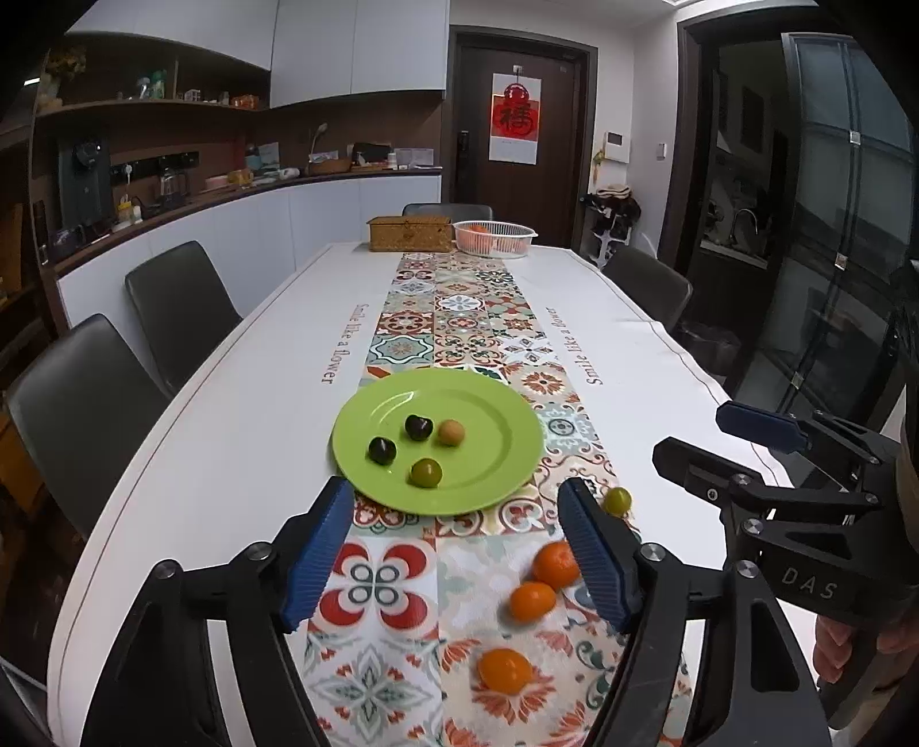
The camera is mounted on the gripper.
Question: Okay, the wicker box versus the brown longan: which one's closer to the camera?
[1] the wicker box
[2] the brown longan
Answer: 2

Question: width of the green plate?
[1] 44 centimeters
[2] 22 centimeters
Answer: 2

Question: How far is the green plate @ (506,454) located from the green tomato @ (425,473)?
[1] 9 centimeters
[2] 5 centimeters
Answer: 1

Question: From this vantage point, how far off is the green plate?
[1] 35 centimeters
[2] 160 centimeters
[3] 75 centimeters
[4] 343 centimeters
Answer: 1

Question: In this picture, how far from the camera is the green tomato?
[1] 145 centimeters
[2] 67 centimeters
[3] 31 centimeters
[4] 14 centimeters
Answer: 3

